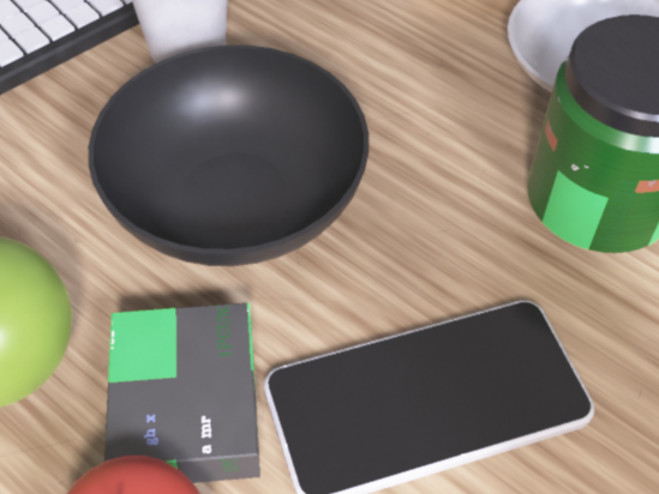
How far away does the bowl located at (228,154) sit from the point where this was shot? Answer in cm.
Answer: 56.1
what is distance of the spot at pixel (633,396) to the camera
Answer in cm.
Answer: 47.6
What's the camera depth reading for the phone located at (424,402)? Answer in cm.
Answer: 46.3
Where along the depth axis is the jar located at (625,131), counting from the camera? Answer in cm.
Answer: 45.0
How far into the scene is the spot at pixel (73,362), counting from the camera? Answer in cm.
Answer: 48.2
